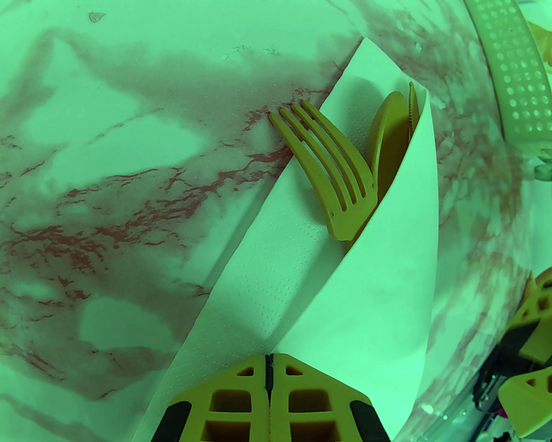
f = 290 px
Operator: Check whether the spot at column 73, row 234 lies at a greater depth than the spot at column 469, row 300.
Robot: No
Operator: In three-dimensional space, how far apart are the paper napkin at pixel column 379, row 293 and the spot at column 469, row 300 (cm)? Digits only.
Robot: 15
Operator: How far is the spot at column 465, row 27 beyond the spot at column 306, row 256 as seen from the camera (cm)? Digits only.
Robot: 9
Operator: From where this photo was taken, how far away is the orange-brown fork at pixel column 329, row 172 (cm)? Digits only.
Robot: 9
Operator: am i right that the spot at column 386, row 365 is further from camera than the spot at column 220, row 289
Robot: Yes
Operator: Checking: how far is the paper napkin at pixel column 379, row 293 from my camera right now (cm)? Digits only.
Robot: 11
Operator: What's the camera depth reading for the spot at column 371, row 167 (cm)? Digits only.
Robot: 9
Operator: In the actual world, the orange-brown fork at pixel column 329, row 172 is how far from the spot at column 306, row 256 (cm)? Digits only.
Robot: 3
